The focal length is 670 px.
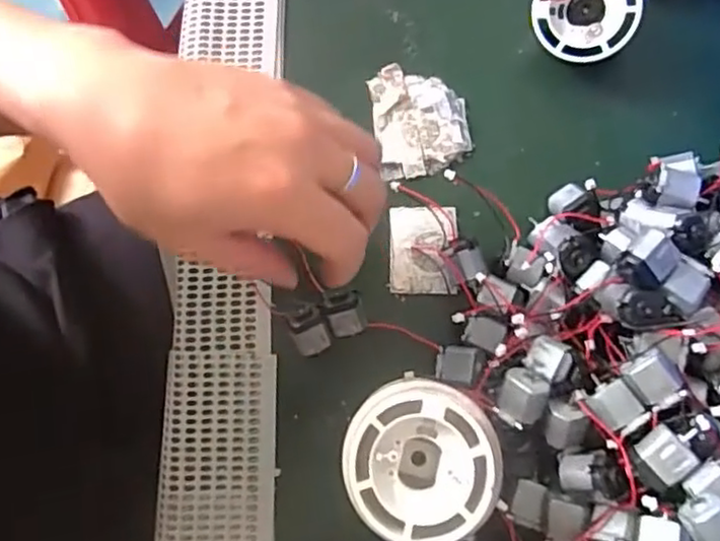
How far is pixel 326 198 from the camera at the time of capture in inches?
10.14

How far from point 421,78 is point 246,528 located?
25.4cm

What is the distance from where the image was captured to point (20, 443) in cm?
54.2

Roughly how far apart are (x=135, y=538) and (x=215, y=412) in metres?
0.257

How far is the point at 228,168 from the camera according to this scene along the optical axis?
23.9cm

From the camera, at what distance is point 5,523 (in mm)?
524

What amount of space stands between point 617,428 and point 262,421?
170 mm

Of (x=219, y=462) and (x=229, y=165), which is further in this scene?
(x=219, y=462)

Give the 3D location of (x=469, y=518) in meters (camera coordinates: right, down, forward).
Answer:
(0.040, 0.090, 0.263)

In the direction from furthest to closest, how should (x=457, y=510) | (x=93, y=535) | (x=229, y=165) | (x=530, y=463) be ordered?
(x=93, y=535)
(x=530, y=463)
(x=457, y=510)
(x=229, y=165)

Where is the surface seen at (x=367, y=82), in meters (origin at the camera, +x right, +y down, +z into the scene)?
(0.004, -0.109, 0.376)

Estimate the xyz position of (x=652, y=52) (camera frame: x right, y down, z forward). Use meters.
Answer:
(0.167, -0.126, 0.378)

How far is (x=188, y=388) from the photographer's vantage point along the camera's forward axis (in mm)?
353

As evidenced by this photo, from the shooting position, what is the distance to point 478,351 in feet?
1.106

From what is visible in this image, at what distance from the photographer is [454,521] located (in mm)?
263

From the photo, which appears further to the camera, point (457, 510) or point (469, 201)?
point (469, 201)

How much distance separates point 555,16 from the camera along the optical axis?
35.7 cm

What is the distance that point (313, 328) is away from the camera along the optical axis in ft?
1.110

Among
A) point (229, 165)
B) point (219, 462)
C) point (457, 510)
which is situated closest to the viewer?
point (229, 165)

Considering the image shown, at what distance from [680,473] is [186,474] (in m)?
0.225

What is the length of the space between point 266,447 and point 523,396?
0.442ft

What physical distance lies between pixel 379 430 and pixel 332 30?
232 millimetres

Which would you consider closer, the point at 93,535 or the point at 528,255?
the point at 528,255
